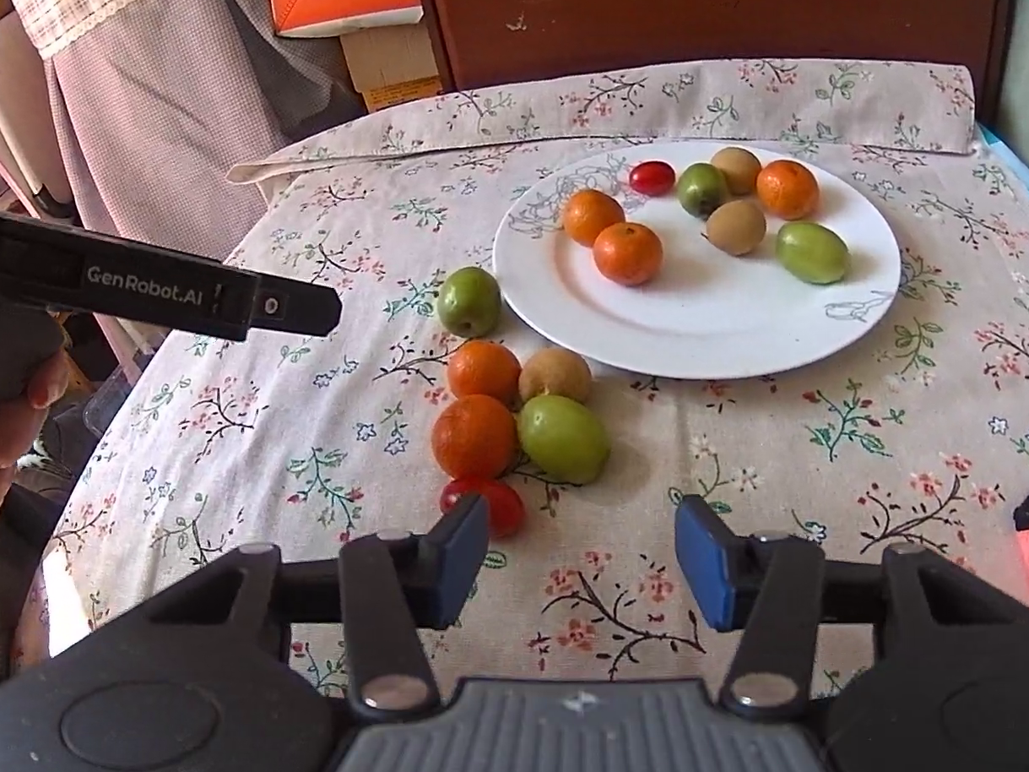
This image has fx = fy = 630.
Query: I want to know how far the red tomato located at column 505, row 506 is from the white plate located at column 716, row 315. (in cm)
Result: 13
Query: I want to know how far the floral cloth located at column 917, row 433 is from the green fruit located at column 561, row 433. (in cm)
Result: 14
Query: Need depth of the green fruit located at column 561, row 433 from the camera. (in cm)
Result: 22
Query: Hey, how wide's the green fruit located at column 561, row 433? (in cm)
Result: 4
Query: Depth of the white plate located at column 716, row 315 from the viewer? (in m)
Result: 0.27
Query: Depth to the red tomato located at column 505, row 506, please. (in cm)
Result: 21
